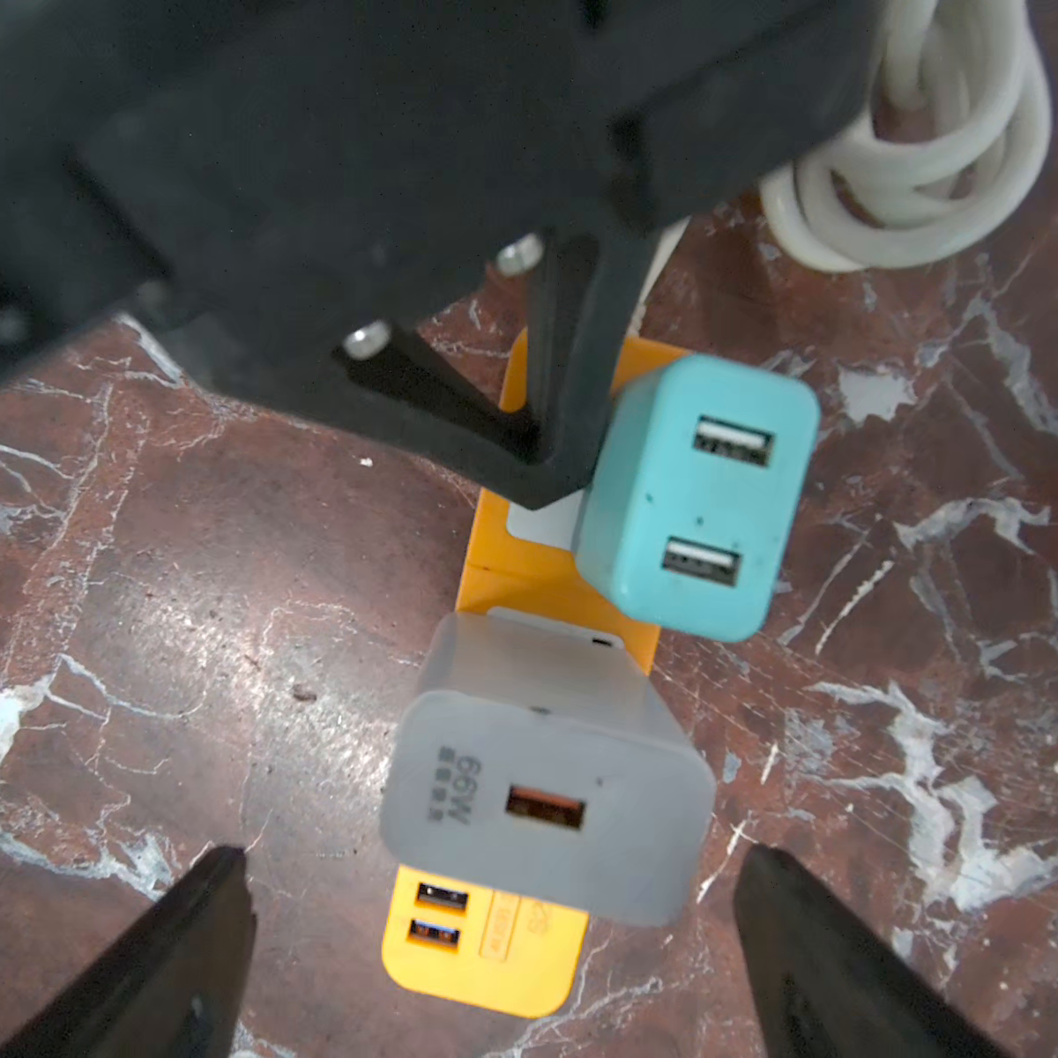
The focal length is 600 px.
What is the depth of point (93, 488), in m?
0.170
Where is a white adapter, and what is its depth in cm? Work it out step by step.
Pixel: (551, 780)
Edge pixels: (401, 724), (713, 805)
Size in the image = √((713 − 401)² + (805 − 724)²) = 322 px
Physical size ≈ 4.9 cm
Depth = focal length × physical size ÷ size in the image = 600 × 4.9 ÷ 322 = 9.1 cm
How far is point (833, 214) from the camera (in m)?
0.138
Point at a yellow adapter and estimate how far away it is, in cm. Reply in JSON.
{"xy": [480, 945], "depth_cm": 14.8}
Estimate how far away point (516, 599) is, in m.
0.140
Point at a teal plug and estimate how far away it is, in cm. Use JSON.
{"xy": [710, 443], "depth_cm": 9.2}
